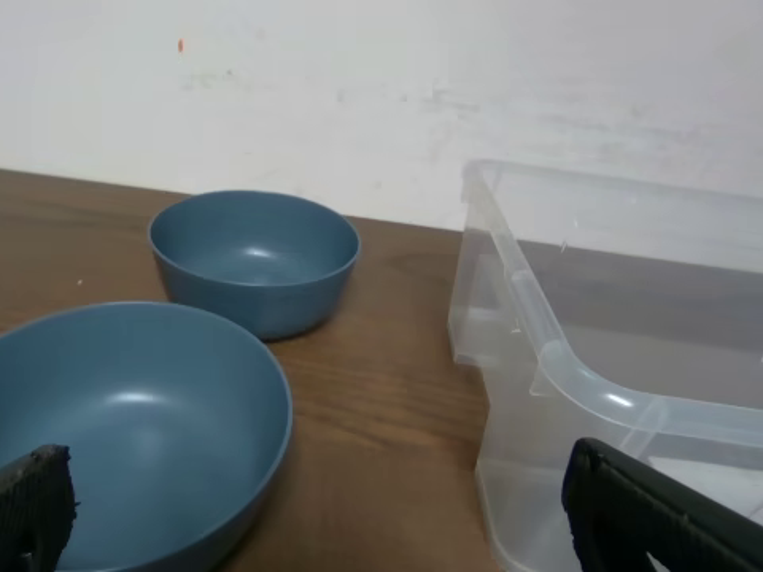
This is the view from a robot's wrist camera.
- How far would my fingertips travel in a straight line to get to the container @ (631,307), in cm? A rough figure will do.
- 44 centimeters
